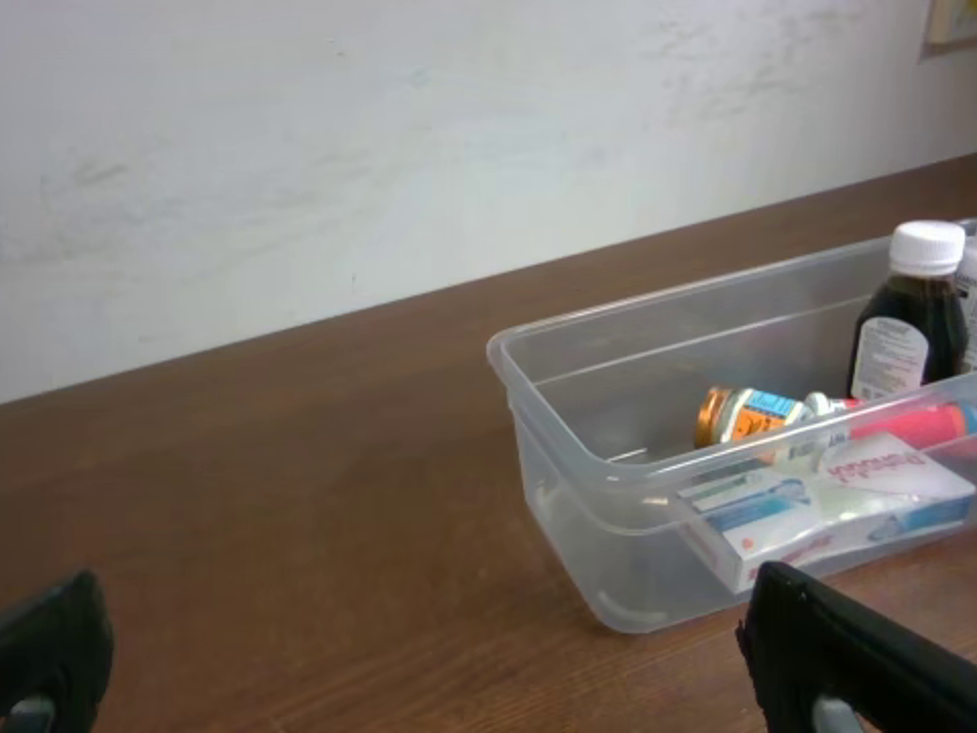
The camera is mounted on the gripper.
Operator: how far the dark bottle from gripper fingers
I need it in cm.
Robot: 36.8 cm
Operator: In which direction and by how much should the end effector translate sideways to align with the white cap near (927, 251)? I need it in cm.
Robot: 25.5 cm right
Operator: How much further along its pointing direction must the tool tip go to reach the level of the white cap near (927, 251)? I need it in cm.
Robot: 25.9 cm
